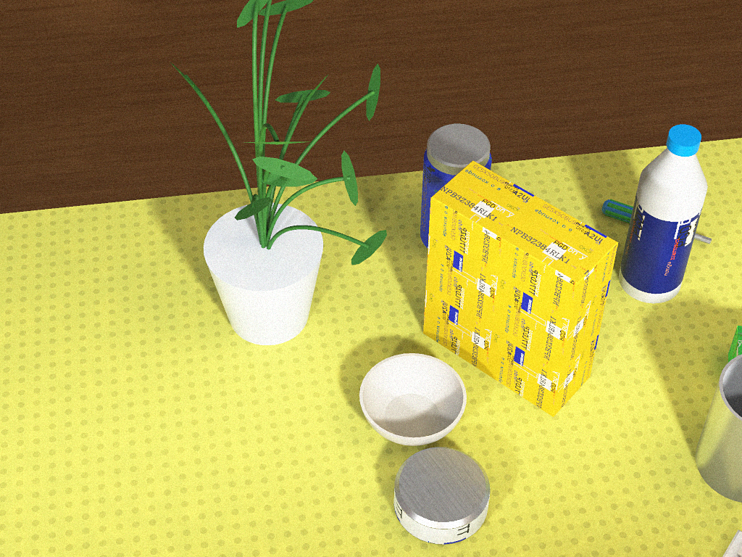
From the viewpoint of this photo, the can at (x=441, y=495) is 1.20m away.
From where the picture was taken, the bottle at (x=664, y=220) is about 1.30m away.
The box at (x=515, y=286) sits 1.21m from the camera.
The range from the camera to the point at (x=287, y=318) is 1.32m.
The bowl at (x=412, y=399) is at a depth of 1.31m.
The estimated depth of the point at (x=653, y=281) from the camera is 1.37m.
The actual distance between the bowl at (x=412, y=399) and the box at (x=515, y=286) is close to 0.17m.
